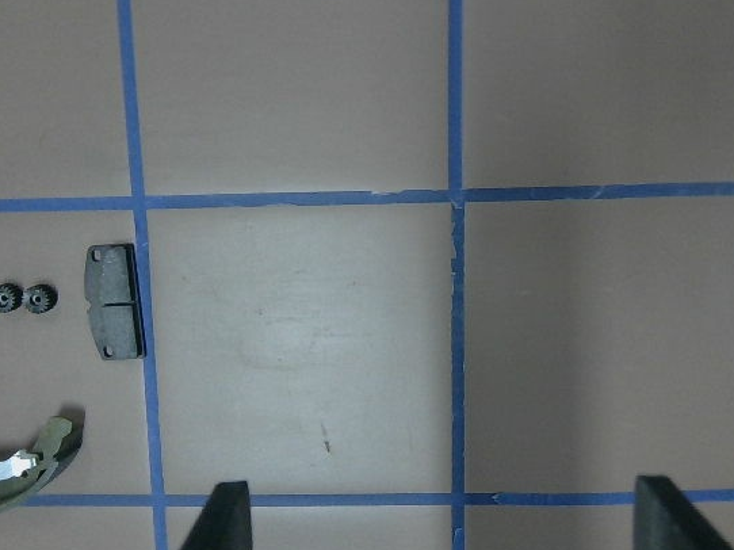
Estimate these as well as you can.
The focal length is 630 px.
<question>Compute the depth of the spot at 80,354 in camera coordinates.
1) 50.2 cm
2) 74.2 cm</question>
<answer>1)</answer>
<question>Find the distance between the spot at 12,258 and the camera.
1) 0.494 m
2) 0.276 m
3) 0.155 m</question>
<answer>1)</answer>
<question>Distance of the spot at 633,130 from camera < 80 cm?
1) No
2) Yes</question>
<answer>2)</answer>
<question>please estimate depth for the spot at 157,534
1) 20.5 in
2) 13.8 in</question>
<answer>1)</answer>
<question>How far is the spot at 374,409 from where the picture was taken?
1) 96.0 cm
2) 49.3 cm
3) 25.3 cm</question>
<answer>2)</answer>
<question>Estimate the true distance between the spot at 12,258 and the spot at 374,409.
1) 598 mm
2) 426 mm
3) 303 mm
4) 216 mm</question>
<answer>3)</answer>
